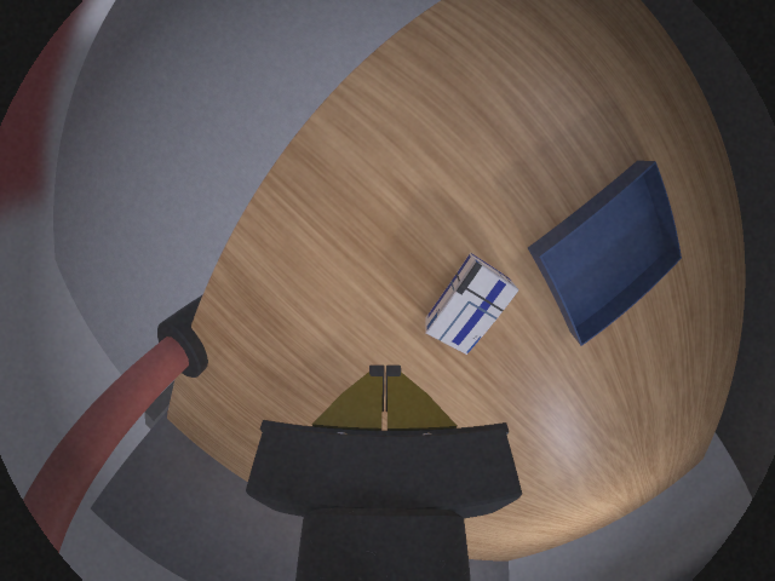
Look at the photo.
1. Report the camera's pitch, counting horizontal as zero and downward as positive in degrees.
65°
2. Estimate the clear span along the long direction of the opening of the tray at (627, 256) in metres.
0.14 m
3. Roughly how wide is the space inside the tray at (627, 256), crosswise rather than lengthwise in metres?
0.09 m
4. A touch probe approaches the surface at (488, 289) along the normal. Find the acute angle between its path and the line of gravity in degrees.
0°
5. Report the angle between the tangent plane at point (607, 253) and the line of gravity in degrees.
90°
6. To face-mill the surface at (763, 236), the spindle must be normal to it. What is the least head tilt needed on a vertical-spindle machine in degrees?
90°
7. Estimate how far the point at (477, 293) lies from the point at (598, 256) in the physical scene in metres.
0.12 m
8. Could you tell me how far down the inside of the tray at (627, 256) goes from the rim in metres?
0.02 m
